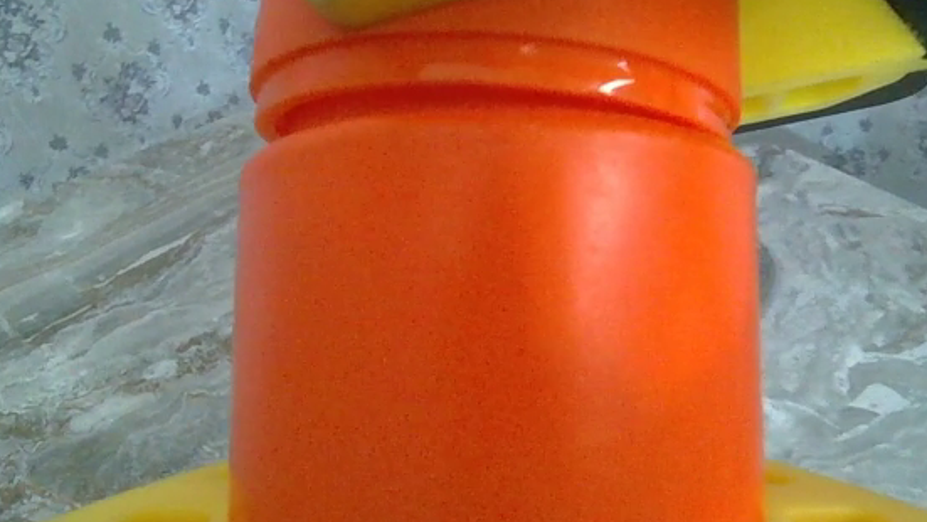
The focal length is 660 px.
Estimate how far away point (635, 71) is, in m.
0.05
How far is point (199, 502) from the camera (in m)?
0.07
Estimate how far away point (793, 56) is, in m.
0.09
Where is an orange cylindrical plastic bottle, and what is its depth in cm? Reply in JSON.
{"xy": [495, 391], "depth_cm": 4.9}
